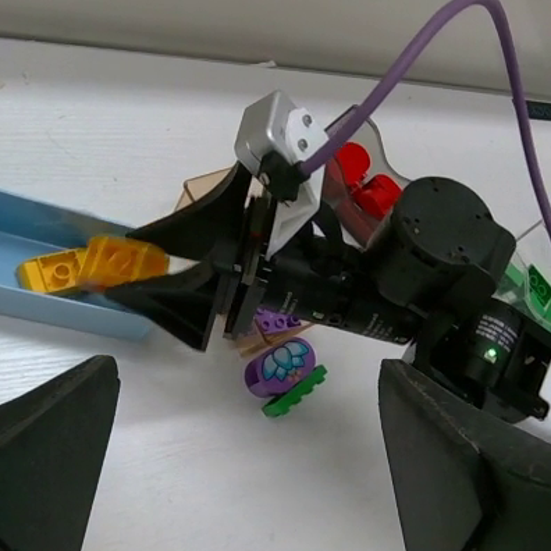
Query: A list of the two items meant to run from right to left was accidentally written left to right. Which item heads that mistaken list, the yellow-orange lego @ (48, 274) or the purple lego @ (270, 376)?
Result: the yellow-orange lego
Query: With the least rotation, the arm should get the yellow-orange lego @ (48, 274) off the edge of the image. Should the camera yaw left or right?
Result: right
